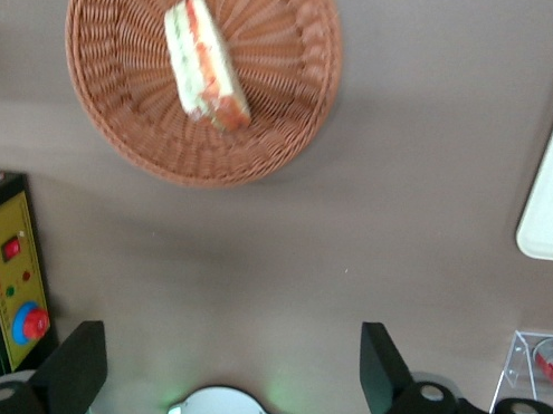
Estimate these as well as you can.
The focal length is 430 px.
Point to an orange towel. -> Not in the image
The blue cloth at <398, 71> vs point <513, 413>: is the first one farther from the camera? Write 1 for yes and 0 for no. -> Not in view
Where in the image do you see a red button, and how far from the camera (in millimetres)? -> <11, 249>, 560mm
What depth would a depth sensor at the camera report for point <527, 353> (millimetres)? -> 607
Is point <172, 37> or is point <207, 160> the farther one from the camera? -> point <207, 160>
